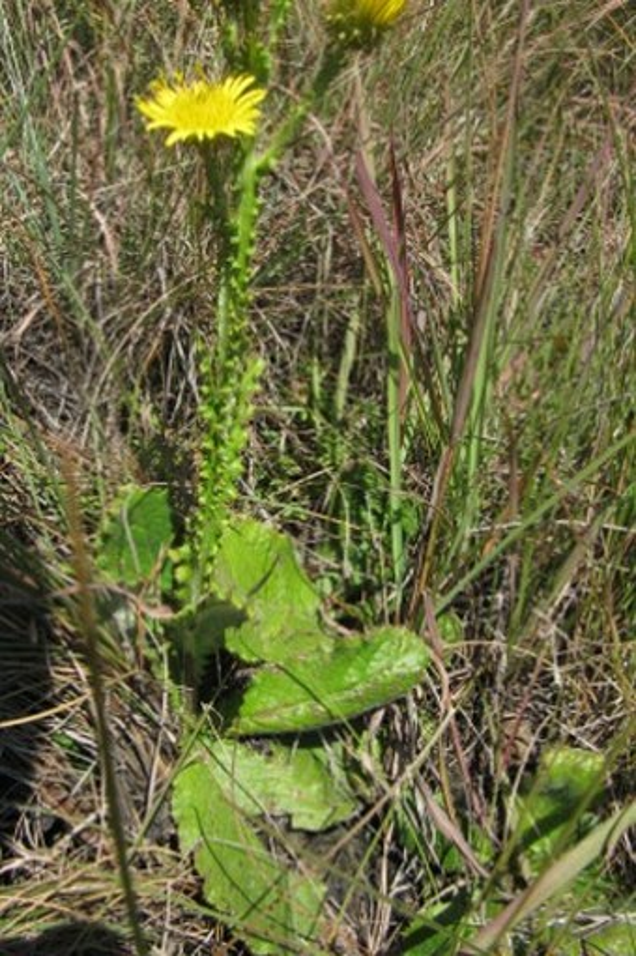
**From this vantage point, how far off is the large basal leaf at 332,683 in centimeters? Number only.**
87.0

